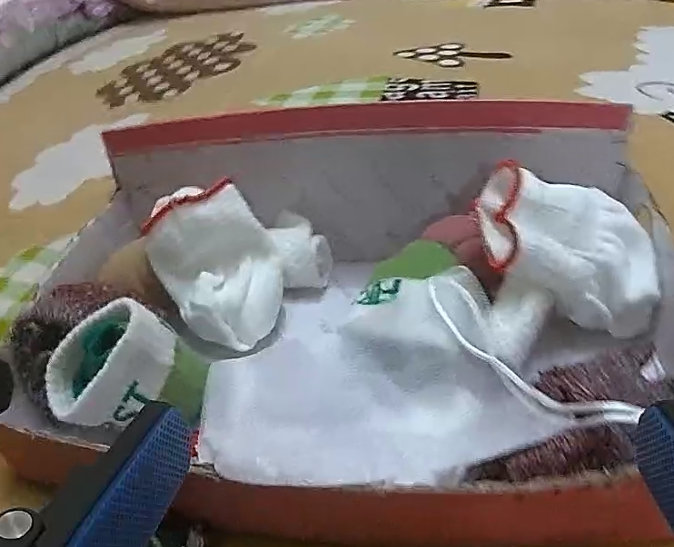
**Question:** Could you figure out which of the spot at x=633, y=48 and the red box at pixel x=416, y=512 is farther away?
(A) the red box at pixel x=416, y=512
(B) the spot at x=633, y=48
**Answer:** (B) the spot at x=633, y=48

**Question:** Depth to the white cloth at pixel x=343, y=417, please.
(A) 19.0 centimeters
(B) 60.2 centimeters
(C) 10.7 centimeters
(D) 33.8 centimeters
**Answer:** (A) 19.0 centimeters

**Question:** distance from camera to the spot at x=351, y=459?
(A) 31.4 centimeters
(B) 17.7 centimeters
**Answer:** (B) 17.7 centimeters

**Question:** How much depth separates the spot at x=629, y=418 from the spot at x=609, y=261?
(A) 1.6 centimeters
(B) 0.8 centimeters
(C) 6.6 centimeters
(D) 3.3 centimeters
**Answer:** (C) 6.6 centimeters

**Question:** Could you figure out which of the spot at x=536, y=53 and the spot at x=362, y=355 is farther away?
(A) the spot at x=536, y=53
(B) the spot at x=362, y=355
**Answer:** (A) the spot at x=536, y=53

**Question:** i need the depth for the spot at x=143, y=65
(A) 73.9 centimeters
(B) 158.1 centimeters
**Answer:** (A) 73.9 centimeters

